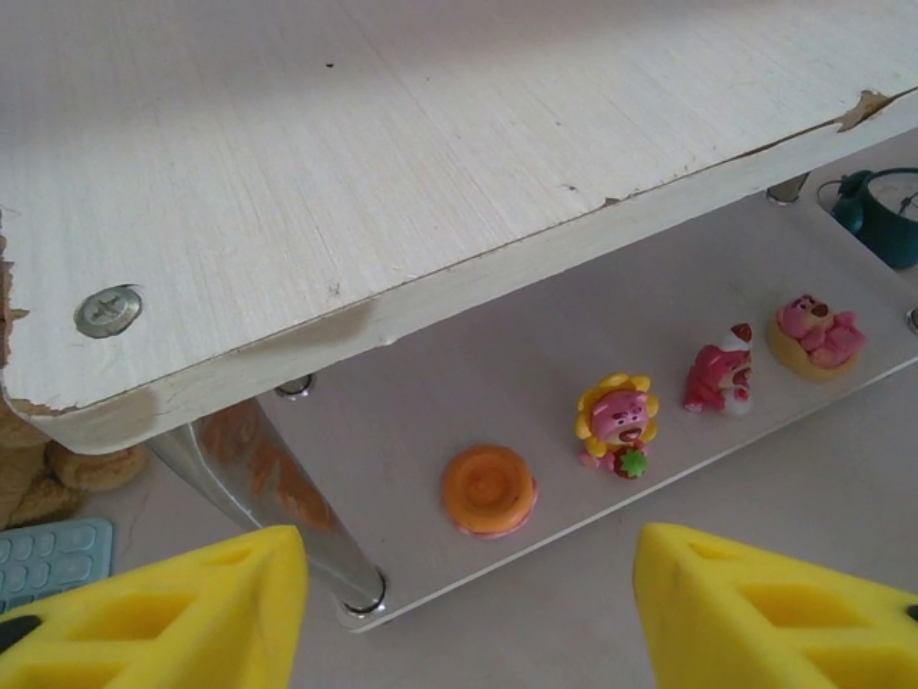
Should an alarm that triggers when the metal leg located at (238, 474) is left of the gripper in the camera view stay silent?
no
In the camera's image, would moving the teal calculator located at (50, 560) straight to the left head it toward the metal leg located at (238, 474)?
no
Suppose a lens blur is added that grows stronger with distance from the camera. Which of the teal calculator located at (50, 560) or the metal leg located at (238, 474) would be more blurred?
the teal calculator
